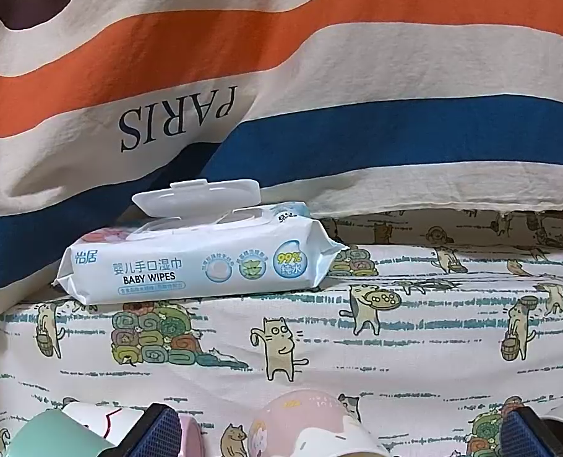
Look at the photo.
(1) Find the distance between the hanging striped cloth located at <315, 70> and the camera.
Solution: The hanging striped cloth located at <315, 70> is at a depth of 311 mm.
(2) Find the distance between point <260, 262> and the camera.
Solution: Point <260, 262> is at a depth of 260 mm.
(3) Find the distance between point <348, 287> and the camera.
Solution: Point <348, 287> is at a depth of 282 mm.
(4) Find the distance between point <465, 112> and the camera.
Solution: Point <465, 112> is at a depth of 313 mm.
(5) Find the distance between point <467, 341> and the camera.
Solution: Point <467, 341> is at a depth of 262 mm.
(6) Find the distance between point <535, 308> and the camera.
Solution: Point <535, 308> is at a depth of 260 mm.
